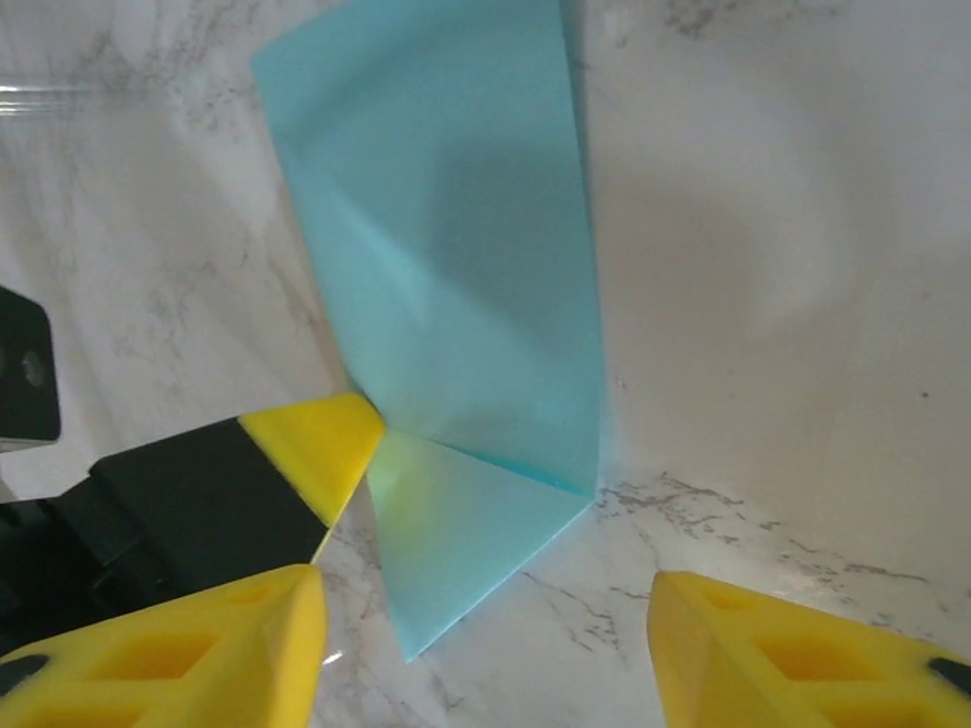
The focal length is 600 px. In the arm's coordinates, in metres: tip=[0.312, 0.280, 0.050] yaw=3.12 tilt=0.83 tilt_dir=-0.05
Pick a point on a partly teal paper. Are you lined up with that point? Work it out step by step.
Partly teal paper: pixel (419, 114)
Going straight down, the gripper lands at: (631, 502)
Offset right in the picture ≈ -0.057 m
Offset up in the picture ≈ 0.069 m
Picture right, in the arm's axes = (cos(yaw), sin(yaw)) = (cos(3.12), sin(3.12)) = (-1.000, 0.022)
Picture up, in the arm's axes = (-sin(yaw), cos(yaw)) = (-0.022, -1.000)
Move = offset right · picture right + offset up · picture up = -0.057 · (-1.000, 0.022) + 0.069 · (-0.022, -1.000) = (0.055, -0.070) m
New position = tip + move = (0.312, 0.280) + (0.055, -0.070) = (0.367, 0.210) m
Length of the move = √(0.055² + (-0.070)²) = 0.089 m
Lined up (within 0.02 m)? 0.089 ≥ 0.02, so no
